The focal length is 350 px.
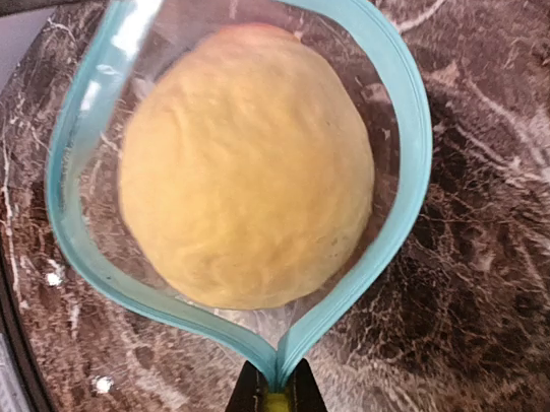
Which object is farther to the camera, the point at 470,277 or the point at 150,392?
the point at 150,392

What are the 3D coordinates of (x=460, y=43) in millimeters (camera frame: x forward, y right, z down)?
(149, 96, -84)

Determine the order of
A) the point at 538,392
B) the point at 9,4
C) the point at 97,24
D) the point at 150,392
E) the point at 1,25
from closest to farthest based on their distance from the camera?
the point at 9,4 < the point at 538,392 < the point at 150,392 < the point at 97,24 < the point at 1,25

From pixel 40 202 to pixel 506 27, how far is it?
1.245 feet

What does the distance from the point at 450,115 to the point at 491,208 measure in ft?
0.156

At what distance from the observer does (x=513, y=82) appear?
13.4 centimetres

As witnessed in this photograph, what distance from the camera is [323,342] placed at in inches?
5.91

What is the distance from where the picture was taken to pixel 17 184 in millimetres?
308

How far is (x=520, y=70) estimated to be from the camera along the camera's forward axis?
0.133m

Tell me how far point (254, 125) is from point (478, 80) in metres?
0.127

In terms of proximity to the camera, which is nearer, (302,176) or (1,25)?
(302,176)

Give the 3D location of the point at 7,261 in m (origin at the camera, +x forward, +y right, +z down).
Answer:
(0.289, -0.281, 0.060)

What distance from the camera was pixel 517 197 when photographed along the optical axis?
0.414 feet

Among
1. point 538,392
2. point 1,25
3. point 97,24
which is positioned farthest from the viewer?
point 1,25

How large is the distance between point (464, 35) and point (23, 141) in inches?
16.68

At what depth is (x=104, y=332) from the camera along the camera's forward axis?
208 mm

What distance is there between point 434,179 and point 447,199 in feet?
0.036

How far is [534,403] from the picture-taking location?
0.104 metres

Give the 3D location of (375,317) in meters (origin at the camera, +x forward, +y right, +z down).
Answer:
(0.143, 0.044, 0.049)

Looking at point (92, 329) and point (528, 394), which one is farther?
point (92, 329)

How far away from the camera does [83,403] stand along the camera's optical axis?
0.676ft

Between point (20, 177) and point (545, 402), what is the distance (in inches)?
17.96

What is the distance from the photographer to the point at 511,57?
0.136m
